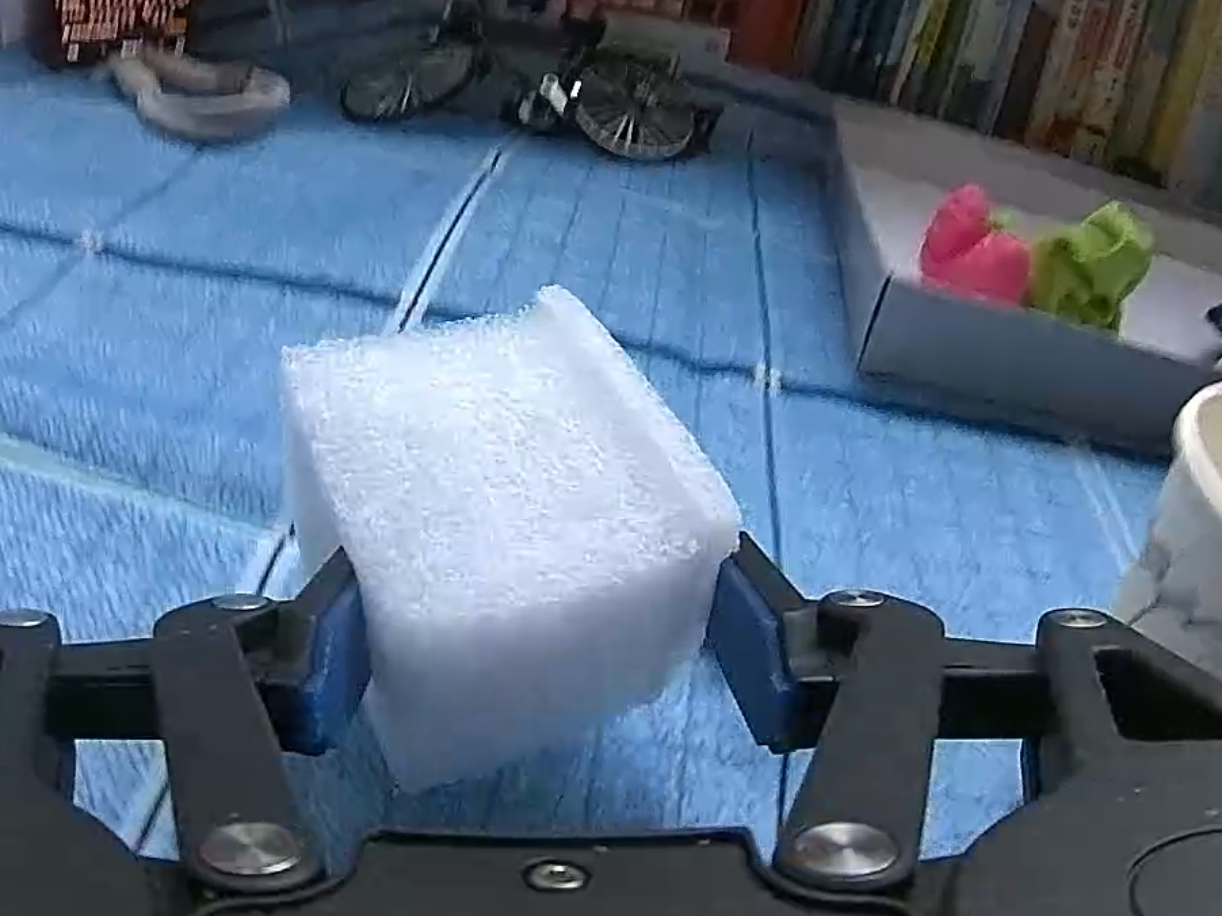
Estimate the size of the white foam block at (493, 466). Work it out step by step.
True size ≈ 6.6 cm
Endpoints: (435, 326), (598, 722)
Size in the image = √((598 − 435)² + (722 − 326)²) = 428 px
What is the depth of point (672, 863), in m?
0.060
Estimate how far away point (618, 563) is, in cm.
12.6
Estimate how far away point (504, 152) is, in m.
0.427
